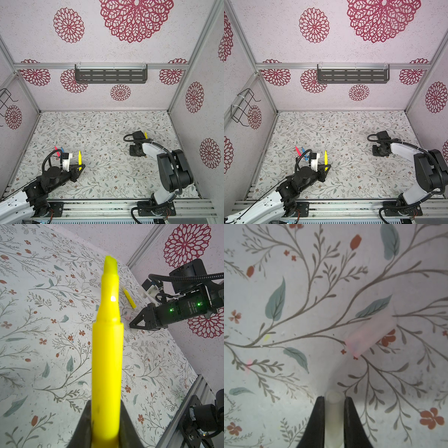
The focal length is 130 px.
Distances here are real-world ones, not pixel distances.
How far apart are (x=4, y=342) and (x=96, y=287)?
0.328 meters

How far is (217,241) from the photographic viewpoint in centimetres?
57.3

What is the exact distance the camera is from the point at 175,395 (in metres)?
0.421

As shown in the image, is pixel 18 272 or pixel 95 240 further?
pixel 95 240

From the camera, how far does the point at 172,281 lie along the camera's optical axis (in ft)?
1.026

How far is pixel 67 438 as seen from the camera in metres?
0.185

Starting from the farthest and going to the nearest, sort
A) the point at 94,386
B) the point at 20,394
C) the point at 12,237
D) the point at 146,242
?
the point at 146,242
the point at 12,237
the point at 20,394
the point at 94,386

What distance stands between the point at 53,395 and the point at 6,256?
308 millimetres

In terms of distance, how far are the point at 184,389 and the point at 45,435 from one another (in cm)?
47.9

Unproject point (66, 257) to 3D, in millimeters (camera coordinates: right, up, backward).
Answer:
(-158, 253, -424)

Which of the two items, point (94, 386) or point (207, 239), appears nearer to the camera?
point (94, 386)

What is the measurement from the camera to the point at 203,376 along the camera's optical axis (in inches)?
25.71

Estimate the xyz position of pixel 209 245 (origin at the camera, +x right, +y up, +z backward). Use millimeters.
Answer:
(442, 386, -592)

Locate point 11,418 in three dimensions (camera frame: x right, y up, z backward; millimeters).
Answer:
(-131, -100, -158)

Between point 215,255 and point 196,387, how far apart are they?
55.2cm

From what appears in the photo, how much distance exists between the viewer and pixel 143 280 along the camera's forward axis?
826mm

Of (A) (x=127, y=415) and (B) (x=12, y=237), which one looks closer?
(A) (x=127, y=415)

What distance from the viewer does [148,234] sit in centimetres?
73.6

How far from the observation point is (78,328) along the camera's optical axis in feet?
0.987

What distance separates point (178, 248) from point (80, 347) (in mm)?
735

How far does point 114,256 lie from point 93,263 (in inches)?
11.31

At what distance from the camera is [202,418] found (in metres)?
0.376

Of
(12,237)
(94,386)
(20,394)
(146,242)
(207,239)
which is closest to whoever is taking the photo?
(94,386)
